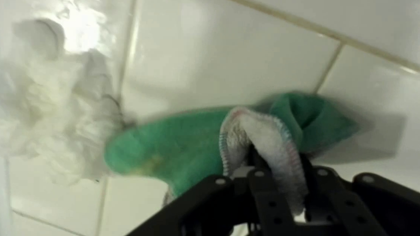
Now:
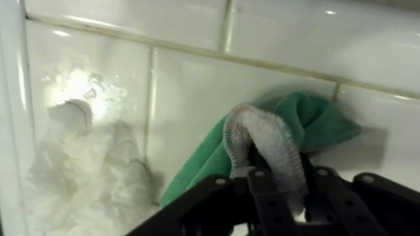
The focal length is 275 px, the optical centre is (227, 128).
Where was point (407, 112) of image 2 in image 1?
[408, 88]
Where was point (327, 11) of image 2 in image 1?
out of view
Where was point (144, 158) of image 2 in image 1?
[118, 96]
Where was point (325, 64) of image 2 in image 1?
[331, 19]
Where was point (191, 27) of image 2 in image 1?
out of view
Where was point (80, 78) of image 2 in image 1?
out of view
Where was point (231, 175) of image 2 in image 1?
moved
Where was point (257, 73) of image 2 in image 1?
[254, 18]
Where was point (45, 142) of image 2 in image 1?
[8, 61]
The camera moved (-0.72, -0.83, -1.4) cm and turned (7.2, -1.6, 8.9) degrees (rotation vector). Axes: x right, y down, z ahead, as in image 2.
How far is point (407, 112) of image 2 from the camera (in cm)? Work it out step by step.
Same point in image 1: (408, 88)
Lens distortion: small
With the camera's turn undone = (408, 88) rotated by (-7.2, 1.6, -8.9) degrees = (410, 94)
Disparity in y = 94 − 112 = -18 px
Pixels from centre = 94 − 128 = -34 px
Depth = (focal length × move down − pixels from centre × move ahead) ÷ disparity = (275 × (-0.83) − (-34) × (-1.4)) ÷ (-18) = (-228.25 − 47.6) ÷ (-18) = -275.85 ÷ (-18) = 15.3 cm
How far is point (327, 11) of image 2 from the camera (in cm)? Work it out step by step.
Same point in image 1: out of view, so can't triangulate
Depth by eye ≈ 14.4 cm
